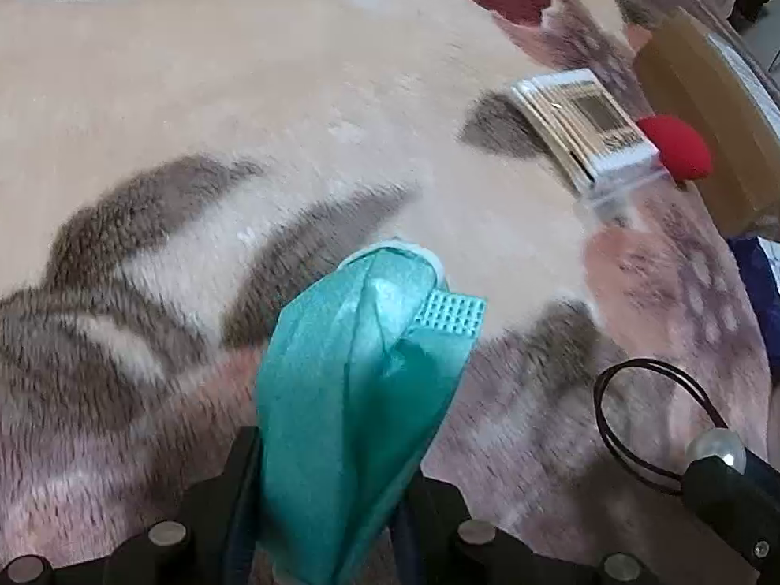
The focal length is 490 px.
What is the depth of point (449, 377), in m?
0.091
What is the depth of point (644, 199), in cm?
22.9
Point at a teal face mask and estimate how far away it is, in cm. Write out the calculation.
Location: (363, 362)
Endpoints: (257, 375), (425, 451)
Span in the image = sqrt((425 - 257)^2 + (451 - 375)^2) = 184 px
Real span ≈ 3.7 cm
Depth = focal length * real span / span in the image = 490 * 3.7 / 184 = 9.9 cm
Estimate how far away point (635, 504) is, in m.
0.176
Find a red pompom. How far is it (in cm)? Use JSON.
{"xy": [684, 152], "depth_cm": 22.2}
